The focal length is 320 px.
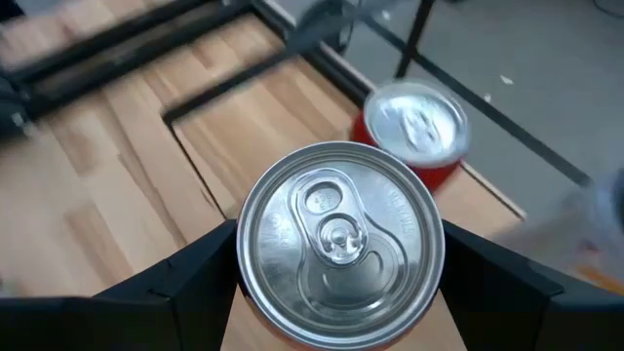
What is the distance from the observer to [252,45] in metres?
0.425

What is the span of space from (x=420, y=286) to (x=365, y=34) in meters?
1.783

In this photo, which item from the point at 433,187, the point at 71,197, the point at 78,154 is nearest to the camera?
the point at 433,187

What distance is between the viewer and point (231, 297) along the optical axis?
0.092 metres

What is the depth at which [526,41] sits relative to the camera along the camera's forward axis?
166.0 centimetres

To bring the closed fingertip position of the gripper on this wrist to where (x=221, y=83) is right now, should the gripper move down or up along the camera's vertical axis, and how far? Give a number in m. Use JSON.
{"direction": "up", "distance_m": 0.065}

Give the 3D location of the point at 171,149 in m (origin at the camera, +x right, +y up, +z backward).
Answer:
(-0.152, 0.030, -0.347)

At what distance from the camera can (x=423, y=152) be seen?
0.517 ft

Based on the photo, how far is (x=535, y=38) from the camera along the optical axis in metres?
1.673

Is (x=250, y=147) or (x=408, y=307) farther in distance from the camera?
(x=250, y=147)

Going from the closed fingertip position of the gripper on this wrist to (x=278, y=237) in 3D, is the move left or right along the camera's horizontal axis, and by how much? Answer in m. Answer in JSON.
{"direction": "left", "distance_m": 0.019}

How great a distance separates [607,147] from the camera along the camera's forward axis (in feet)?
4.487

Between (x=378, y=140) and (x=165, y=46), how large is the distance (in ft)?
1.189

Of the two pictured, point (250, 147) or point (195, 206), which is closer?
point (195, 206)

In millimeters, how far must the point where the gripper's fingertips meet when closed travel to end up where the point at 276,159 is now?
244

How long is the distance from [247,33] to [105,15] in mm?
202

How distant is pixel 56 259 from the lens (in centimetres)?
28.9

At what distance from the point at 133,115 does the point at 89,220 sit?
0.130 metres

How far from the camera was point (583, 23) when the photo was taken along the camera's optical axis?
1.731m

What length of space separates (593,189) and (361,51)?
1.617 meters

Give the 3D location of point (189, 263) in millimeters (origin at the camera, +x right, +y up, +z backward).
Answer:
(-28, -20, -73)

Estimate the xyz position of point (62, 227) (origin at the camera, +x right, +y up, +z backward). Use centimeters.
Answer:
(-23.9, -4.9, -30.4)

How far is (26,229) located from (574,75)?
6.903ft

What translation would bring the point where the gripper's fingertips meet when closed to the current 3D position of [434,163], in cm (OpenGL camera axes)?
(5.1, 2.5, -4.7)

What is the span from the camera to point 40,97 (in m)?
0.354

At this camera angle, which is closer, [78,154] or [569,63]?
[78,154]

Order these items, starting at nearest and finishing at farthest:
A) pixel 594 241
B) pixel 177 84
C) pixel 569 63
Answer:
pixel 594 241, pixel 177 84, pixel 569 63
